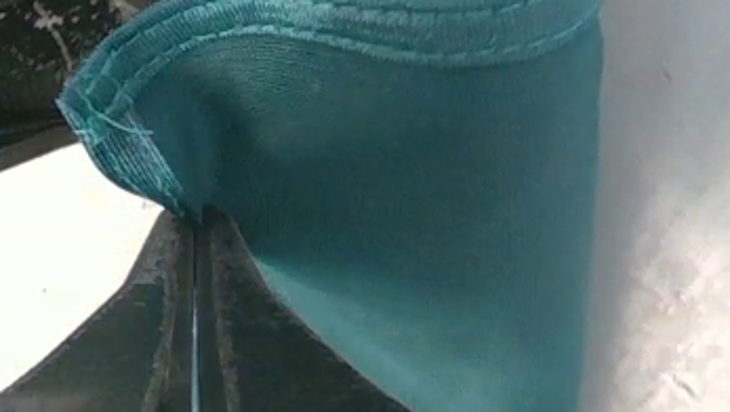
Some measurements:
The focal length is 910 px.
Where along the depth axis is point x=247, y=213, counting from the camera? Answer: 131 millimeters
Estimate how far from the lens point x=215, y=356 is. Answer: 88 millimeters
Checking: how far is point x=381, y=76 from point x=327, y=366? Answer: 42 millimeters
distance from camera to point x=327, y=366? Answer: 87 millimeters
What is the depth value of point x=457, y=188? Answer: 127 millimeters
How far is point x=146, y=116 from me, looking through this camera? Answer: 126 millimeters
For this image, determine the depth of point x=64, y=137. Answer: 130 millimeters
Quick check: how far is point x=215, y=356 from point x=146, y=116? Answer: 49 millimeters
